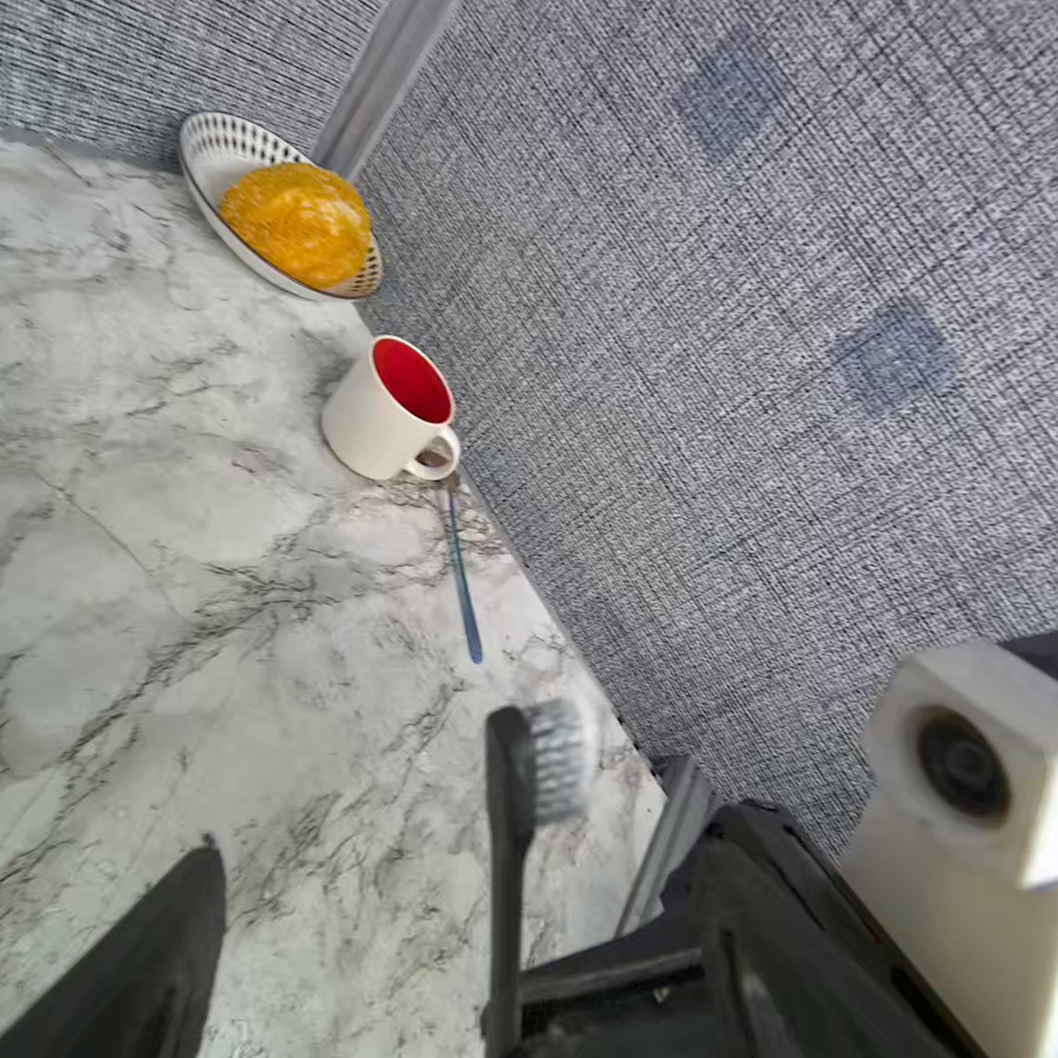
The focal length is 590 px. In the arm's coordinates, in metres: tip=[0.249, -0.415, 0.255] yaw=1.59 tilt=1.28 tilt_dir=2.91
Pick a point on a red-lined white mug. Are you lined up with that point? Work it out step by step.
Red-lined white mug: pixel (376, 428)
Where the gripper would land, going straight down: (59, 1002)
Gap right in the picture ~ 0.075 m
Gap up in the picture ~ 0.336 m
Picture right, in the arm's axes = (cos(yaw), sin(yaw)) = (cos(1.59), sin(1.59)) = (-0.019, 1.000)
Picture up, in the arm's axes = (-sin(yaw), cos(yaw)) = (-1.000, -0.019)
Move = gap right * picture right + gap up * picture up = 0.075 * (-0.019, 1.000) + 0.336 * (-1.000, -0.019) = (-0.337, 0.069) m
Goal = tip + move = (0.249, -0.415) + (-0.337, 0.069) = (-0.088, -0.346) m
Distance to move = sqrt((-0.337)**2 + 0.069**2) = 0.344 m
Lined up (within 0.02 m)? 0.344 >= 0.02, so no
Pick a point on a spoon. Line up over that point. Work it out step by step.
Spoon: pixel (458, 567)
Where the gripper would land, going straight down: (59, 1002)
Gap right in the picture ~ 0.200 m
Gap up in the picture ~ 0.300 m
Picture right, in the arm's axes = (cos(yaw), sin(yaw)) = (cos(1.59), sin(1.59)) = (-0.019, 1.000)
Picture up, in the arm's axes = (-sin(yaw), cos(yaw)) = (-1.000, -0.019)
Move = gap right * picture right + gap up * picture up = 0.200 * (-0.019, 1.000) + 0.300 * (-1.000, -0.019) = (-0.304, 0.194) m
Goal = tip + move = (0.249, -0.415) + (-0.304, 0.194) = (-0.055, -0.221) m
Distance to move = sqrt((-0.304)**2 + 0.194**2) = 0.361 m
Lined up already (within 0.02 m)? 0.361 >= 0.02, so no
